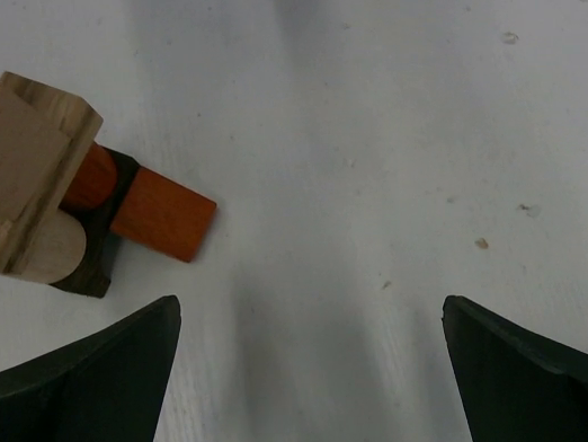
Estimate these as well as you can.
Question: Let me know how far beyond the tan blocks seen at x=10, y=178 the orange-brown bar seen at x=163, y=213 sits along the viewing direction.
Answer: 6.4 centimetres

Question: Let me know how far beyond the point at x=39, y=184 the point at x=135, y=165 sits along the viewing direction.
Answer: 5.2 centimetres

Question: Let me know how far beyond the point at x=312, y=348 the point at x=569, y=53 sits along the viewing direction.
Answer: 3.0 centimetres

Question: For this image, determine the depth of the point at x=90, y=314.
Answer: 19.9 centimetres

